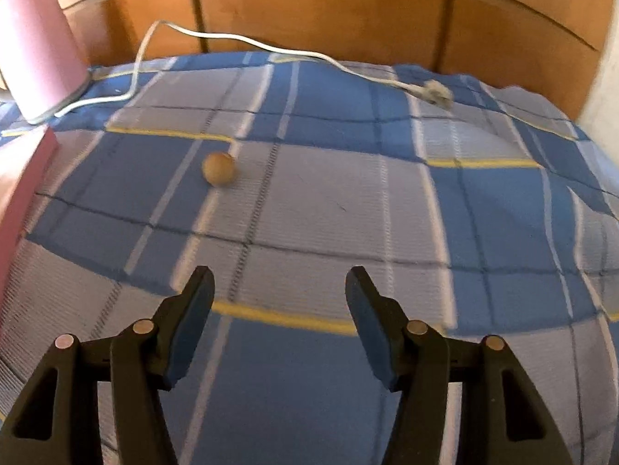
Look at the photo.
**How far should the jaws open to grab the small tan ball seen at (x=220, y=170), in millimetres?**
26 mm

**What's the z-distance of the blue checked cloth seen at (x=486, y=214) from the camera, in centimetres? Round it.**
19 cm

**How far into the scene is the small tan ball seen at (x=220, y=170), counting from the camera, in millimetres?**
212 mm

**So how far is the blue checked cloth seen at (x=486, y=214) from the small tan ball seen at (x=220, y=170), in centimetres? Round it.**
22 cm

